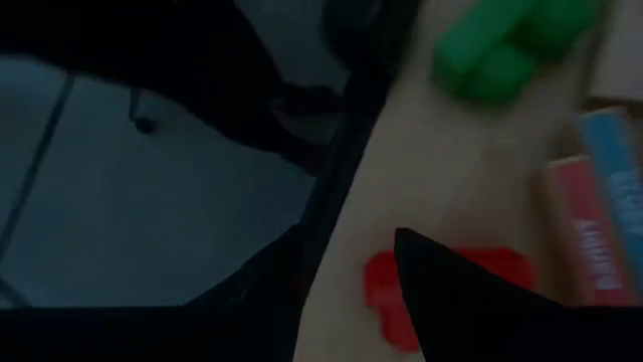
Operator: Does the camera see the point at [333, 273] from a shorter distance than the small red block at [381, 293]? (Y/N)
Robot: N.
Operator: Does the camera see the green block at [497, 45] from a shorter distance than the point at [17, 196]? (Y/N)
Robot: Y.
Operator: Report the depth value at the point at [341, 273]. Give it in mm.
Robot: Roughly 176 millimetres.
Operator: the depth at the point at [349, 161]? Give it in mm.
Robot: Roughly 184 millimetres.
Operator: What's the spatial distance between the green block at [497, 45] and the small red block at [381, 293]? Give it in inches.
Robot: Roughly 4.5 inches.
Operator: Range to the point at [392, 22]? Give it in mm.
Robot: Roughly 157 millimetres.
